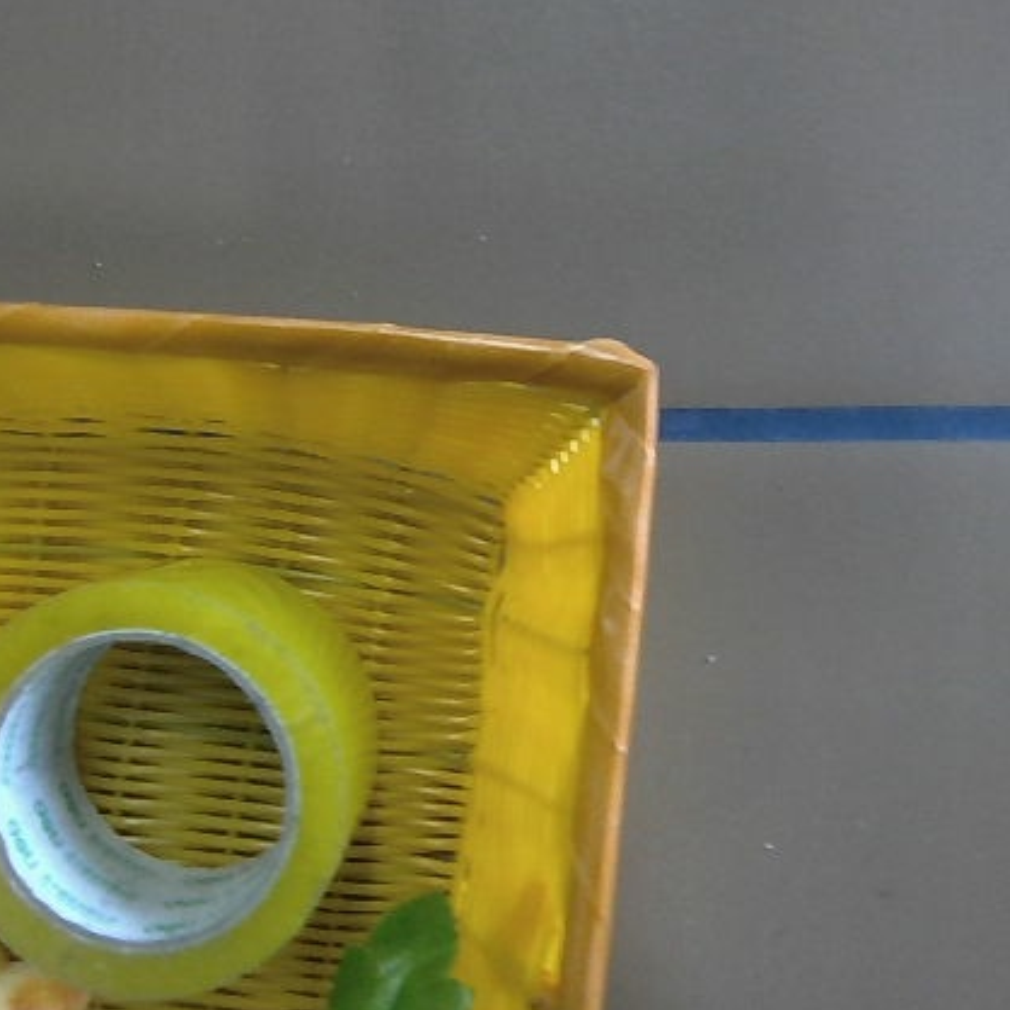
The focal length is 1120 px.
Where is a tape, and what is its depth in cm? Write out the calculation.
Pixel: (134, 924)
Endpoints: (112, 581), (208, 988)
Apparent size = sqrt((208 - 112)^2 + (988 - 581)^2) = 418 px
Actual size ≈ 10.6 cm
Distance from the camera = focal length * actual size / apparent size = 1120 * 10.6 / 418 = 28.4 cm
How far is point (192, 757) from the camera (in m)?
0.334
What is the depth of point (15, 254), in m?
0.345
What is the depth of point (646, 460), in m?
0.271
